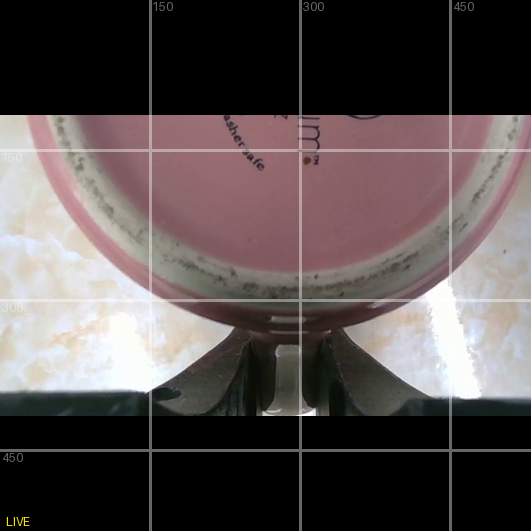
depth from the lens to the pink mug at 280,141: Around 3.2 inches.
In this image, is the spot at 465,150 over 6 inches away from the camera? No.
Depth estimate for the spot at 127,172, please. Around 3.2 inches.
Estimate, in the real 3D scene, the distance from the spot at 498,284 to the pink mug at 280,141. Around 5.2 inches.
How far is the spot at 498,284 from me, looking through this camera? Around 6.6 inches.
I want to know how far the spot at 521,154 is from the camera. Around 3.1 inches.
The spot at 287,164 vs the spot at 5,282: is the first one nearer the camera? Yes.
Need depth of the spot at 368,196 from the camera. Around 3.2 inches.
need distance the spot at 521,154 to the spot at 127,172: Around 3.1 inches.
